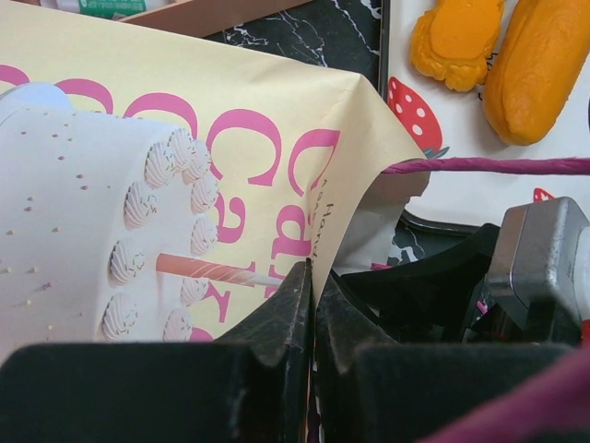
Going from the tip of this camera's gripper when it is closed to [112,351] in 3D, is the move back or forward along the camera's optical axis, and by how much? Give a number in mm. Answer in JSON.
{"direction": "back", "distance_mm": 114}

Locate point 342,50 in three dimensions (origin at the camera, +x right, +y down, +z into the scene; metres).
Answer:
(0.040, -0.144, 0.334)

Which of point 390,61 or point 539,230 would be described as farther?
point 390,61

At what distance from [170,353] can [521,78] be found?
1.110 feet

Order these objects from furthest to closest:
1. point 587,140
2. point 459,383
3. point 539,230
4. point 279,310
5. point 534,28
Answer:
point 587,140
point 534,28
point 539,230
point 279,310
point 459,383

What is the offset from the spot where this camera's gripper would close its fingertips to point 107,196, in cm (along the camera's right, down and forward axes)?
(-6.3, -2.8, -2.6)

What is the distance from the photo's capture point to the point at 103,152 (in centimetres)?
12.6

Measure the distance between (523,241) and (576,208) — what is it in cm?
2.2

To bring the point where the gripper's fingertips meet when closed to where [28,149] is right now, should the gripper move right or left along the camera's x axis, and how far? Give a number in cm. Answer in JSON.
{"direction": "left", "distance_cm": 8.7}

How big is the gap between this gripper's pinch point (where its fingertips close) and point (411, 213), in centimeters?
17.8

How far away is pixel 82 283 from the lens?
0.395 ft

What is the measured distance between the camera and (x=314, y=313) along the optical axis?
0.331 ft

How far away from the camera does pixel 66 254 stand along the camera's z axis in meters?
0.120

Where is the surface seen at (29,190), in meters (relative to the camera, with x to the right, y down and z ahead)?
(-0.078, -0.009, 0.121)

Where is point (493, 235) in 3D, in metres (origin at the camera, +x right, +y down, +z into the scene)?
(0.100, 0.007, 0.194)

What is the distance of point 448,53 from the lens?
30.8cm

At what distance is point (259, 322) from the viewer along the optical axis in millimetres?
92

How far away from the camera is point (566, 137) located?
341 millimetres

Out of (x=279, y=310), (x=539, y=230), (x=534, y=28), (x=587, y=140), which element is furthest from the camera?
(x=587, y=140)

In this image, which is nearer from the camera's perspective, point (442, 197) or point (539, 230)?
point (539, 230)

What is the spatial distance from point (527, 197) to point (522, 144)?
5.1cm

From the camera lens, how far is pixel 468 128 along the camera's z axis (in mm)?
329

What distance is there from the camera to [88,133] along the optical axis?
12.8 cm

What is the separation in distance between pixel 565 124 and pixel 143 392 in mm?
416

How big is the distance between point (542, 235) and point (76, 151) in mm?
153

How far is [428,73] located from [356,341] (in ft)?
0.972

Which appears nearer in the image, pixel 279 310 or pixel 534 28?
pixel 279 310
